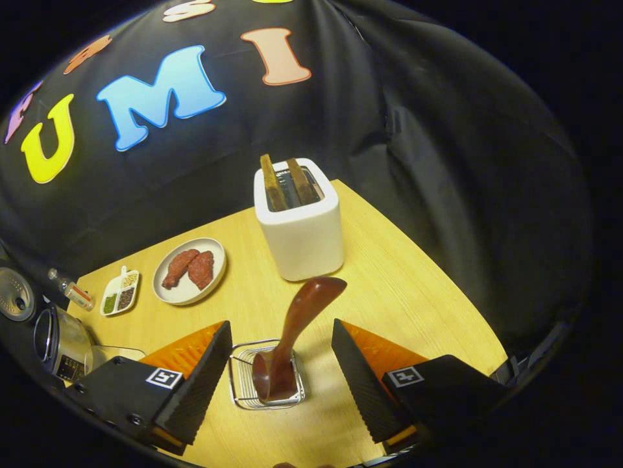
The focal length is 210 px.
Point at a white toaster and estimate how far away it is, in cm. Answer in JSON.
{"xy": [299, 228], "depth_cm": 27.5}
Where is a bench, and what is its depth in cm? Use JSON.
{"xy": [396, 293], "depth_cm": 29.4}
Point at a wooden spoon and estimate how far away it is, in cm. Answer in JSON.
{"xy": [289, 338], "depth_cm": 15.9}
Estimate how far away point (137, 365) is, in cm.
6.0
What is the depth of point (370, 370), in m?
0.075
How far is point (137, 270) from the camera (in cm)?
50.1
